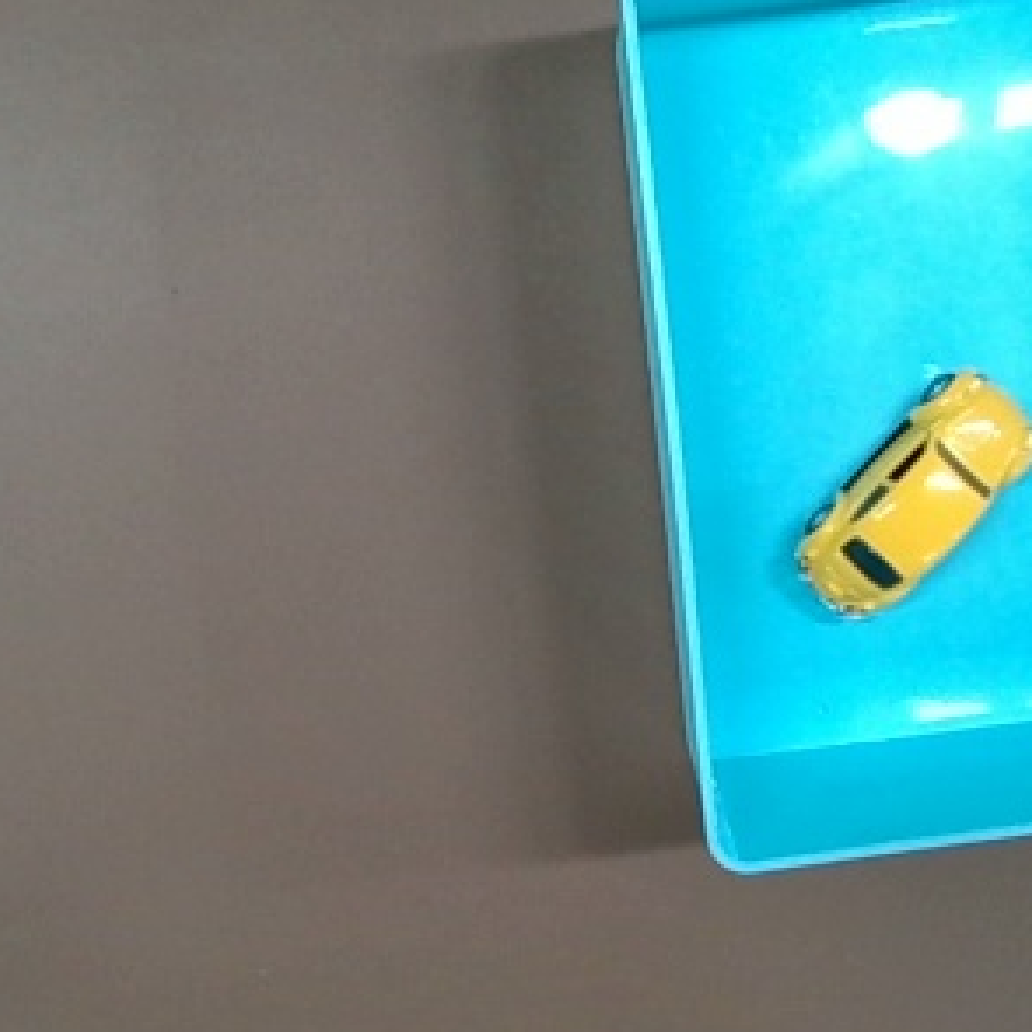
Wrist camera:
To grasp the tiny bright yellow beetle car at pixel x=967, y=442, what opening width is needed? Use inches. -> Best guess: 1.9 in.
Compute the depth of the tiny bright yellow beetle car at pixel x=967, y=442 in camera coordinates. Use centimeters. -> 52.4 cm, roughly.
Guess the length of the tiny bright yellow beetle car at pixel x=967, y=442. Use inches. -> 4.2 in, roughly.
